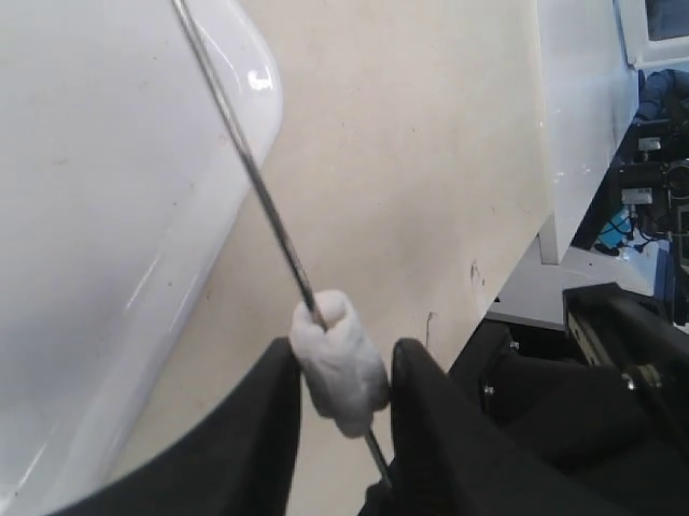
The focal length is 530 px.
<question>I need to know: is point (433, 333) nearer the camera than point (520, 38) is?
(A) No
(B) Yes</question>
<answer>B</answer>
<question>How much greater is the camera distance to point (240, 335) than to point (18, 217)?
(A) 41 cm
(B) 8 cm
(C) 14 cm
(D) 24 cm</question>
<answer>B</answer>
<question>Tell me the distance from the viewpoint to point (429, 415).
(A) 36 cm
(B) 17 cm
(C) 75 cm
(D) 8 cm</question>
<answer>D</answer>
<question>Less than 32 cm between the lens and point (137, 456)?
(A) No
(B) Yes</question>
<answer>B</answer>
<question>Compute the depth of point (221, 483) in camera coordinates.
(A) 30 cm
(B) 14 cm
(C) 3 cm
(D) 6 cm</question>
<answer>D</answer>
<question>How far is point (520, 38) to point (433, 333)?
(A) 69 cm
(B) 43 cm</question>
<answer>B</answer>
